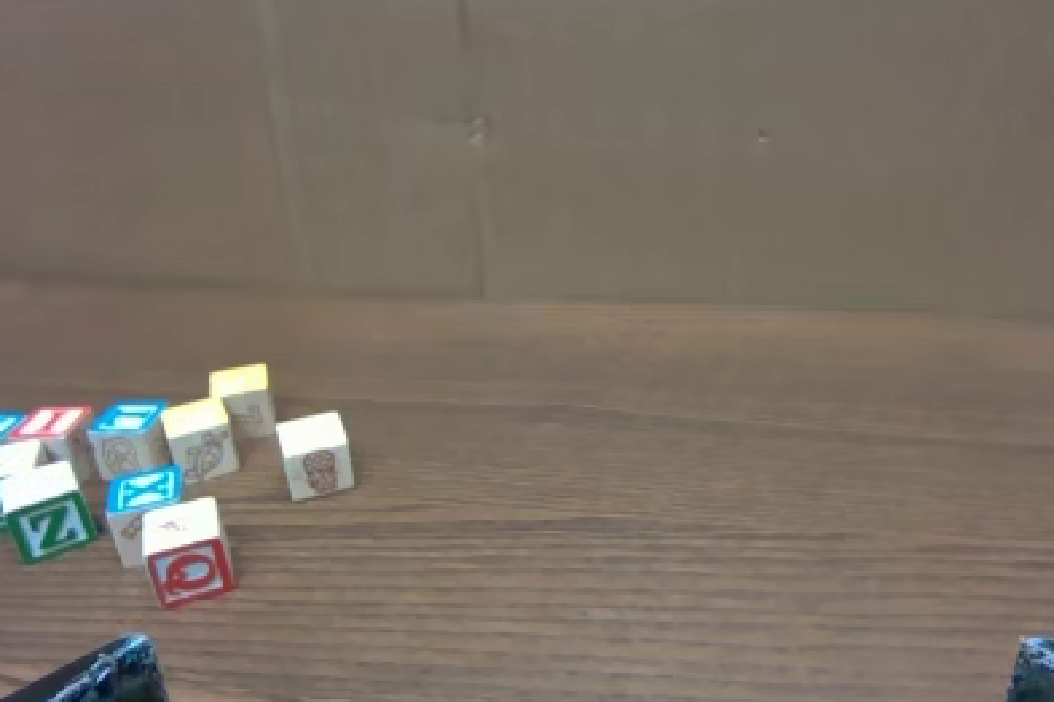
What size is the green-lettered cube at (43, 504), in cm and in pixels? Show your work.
Actual size ≈ 3.9 cm
Endpoints: (32, 473), (61, 554)
Size in the image = √((61 - 32)² + (554 - 473)²) = 86 px
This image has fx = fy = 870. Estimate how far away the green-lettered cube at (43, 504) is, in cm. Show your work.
Depth = focal length · actual size / size in the image = 870 · 3.9 / 86 = 39.5 cm
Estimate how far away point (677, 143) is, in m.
0.58
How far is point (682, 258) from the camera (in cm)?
61.2
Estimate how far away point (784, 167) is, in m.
0.57
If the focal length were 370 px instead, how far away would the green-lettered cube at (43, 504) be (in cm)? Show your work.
Depth = focal length · actual size / size in the image = 370 · 3.9 / 86 = 16.8 cm
